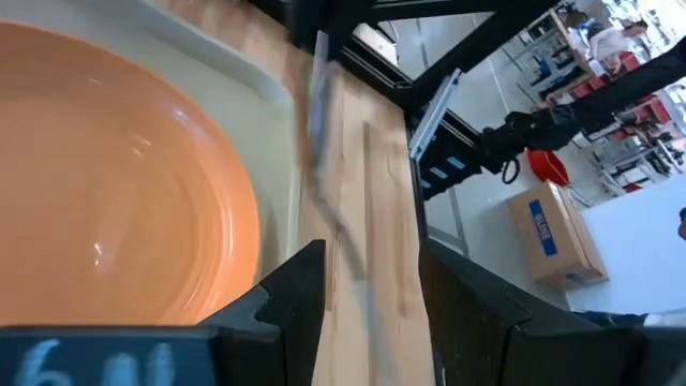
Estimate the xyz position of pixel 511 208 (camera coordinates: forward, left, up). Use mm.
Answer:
(2758, -1326, -100)

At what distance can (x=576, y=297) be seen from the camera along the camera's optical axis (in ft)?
8.538

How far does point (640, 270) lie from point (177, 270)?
305.5cm

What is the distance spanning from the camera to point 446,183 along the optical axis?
75.6cm

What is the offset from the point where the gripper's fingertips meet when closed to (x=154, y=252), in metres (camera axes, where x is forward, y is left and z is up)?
(0.128, 0.141, -0.020)

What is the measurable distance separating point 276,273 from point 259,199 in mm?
249

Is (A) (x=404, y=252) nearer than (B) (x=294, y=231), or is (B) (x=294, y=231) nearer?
(B) (x=294, y=231)

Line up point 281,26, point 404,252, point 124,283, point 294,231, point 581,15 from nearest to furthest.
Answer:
1. point 124,283
2. point 294,231
3. point 404,252
4. point 281,26
5. point 581,15

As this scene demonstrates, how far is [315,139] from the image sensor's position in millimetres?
413

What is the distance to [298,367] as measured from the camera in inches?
2.69

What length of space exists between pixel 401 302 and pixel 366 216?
0.345 ft

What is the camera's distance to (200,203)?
267mm

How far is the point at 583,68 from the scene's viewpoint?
13.108 feet

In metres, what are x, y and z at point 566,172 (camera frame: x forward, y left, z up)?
(3.469, -2.225, 0.241)

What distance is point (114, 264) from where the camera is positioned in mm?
220

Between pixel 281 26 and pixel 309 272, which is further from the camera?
pixel 281 26

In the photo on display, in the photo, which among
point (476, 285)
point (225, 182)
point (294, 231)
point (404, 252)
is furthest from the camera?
point (404, 252)

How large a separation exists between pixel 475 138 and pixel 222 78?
535 mm

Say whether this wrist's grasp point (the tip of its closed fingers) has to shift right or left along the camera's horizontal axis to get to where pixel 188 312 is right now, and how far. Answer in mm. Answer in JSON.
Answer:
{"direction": "left", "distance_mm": 113}

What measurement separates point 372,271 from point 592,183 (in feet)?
14.700

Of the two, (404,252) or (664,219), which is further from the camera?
(664,219)

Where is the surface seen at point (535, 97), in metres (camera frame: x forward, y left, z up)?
(4.432, -2.441, 1.274)

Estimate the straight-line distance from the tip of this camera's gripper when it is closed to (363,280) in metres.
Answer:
0.261

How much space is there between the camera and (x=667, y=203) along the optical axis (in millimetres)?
2404

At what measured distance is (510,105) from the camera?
3.748 metres

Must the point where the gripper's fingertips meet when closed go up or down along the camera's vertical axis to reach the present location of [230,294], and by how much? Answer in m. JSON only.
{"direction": "down", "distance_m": 0.048}

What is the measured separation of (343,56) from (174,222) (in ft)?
1.221
